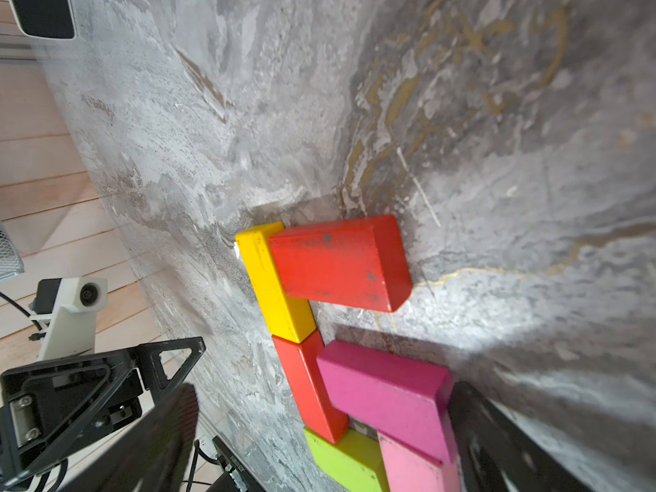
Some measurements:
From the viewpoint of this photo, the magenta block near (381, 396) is 11.2 centimetres away.
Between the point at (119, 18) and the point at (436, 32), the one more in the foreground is the point at (436, 32).
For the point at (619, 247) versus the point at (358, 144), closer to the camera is the point at (619, 247).
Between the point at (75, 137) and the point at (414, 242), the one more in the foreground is the point at (414, 242).
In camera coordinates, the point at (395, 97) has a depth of 8.1 centimetres.
